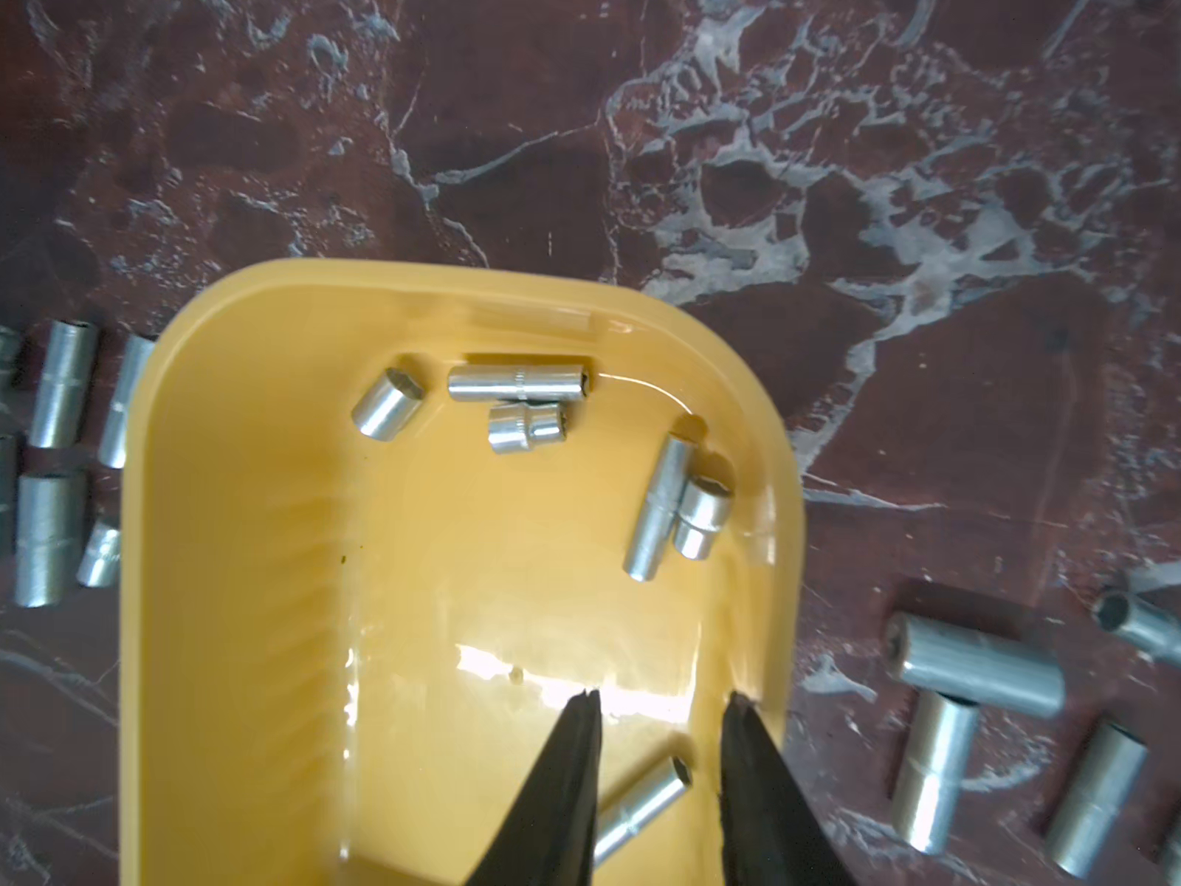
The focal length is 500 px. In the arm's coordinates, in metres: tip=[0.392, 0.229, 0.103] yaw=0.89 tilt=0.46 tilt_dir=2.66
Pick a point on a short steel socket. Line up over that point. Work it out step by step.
Short steel socket: pixel (389, 404)
Where the gripper would land: (680, 588)
Gap right in the image ≈ -0.098 m
Gap up in the image ≈ 0.059 m
Image right, in the arm's axes = (cos(yaw), sin(yaw)) = (cos(0.89), sin(0.89)) = (0.629, 0.777)
Image up, in the arm's axes = (-sin(yaw), cos(yaw)) = (-0.777, 0.629)
Move = gap right × image right + gap up × image up = -0.098 × (0.629, 0.777) + 0.059 × (-0.777, 0.629) = (-0.107, -0.039) m
Target = tip + move = (0.392, 0.229) + (-0.107, -0.039) = (0.285, 0.190) m
Length of the move = √((-0.107)² + (-0.039)²) = 0.114 m
Lined up before moving (within 0.02 m)? 0.114 ≥ 0.02, so no
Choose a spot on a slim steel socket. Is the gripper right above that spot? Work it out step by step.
Slim steel socket: pixel (985, 669)
Where the gripper would land: (680, 588)
Gap right in the image ≈ 0.093 m
Gap up in the image ≈ -0.016 m
Image right, in the arm's axes = (cos(yaw), sin(yaw)) = (cos(0.89), sin(0.89)) = (0.629, 0.777)
Image up, in the arm's axes = (-sin(yaw), cos(yaw)) = (-0.777, 0.629)
Move = gap right × image right + gap up × image up = 0.093 × (0.629, 0.777) + (-0.016) × (-0.777, 0.629) = (0.071, 0.062) m
Target = tip + move = (0.392, 0.229) + (0.071, 0.062) = (0.463, 0.291) m
Length of the move = √(0.071² + 0.062²) = 0.094 m
Lined up (within 0.02 m)? 0.094 ≥ 0.02, so no
